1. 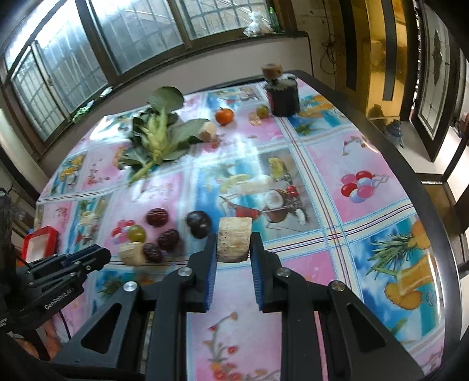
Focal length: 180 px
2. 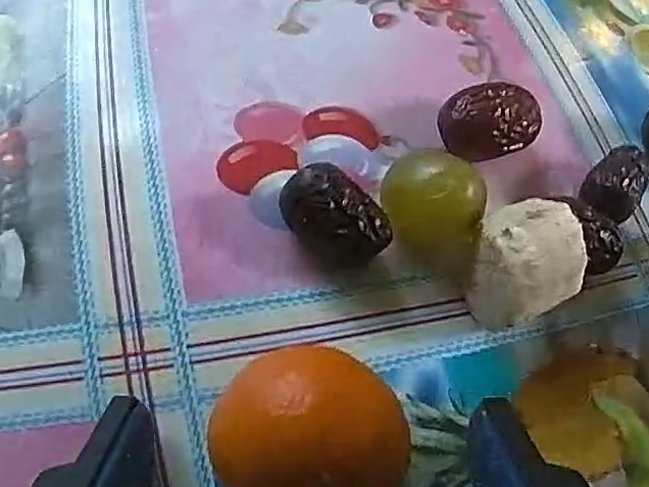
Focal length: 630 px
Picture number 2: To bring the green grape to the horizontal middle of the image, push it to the left.
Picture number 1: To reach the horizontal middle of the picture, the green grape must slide right.
